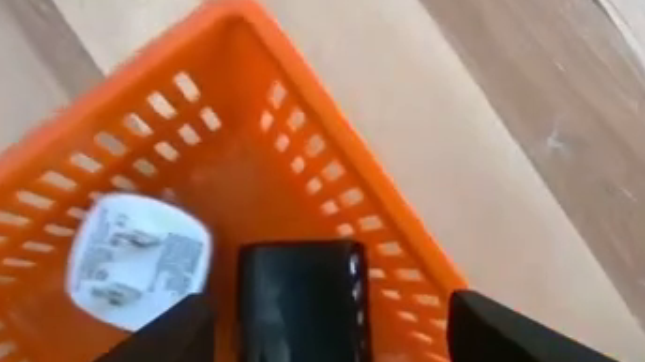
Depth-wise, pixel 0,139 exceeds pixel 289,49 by 5.5 centimeters.
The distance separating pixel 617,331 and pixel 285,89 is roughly 12.8 centimeters.
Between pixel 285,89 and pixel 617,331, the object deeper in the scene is pixel 617,331.
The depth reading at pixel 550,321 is 18.2 centimeters.
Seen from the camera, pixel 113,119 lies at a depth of 12.6 centimeters.
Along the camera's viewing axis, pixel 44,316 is 16.9 centimeters out.
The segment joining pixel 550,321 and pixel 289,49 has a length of 11.8 centimeters.
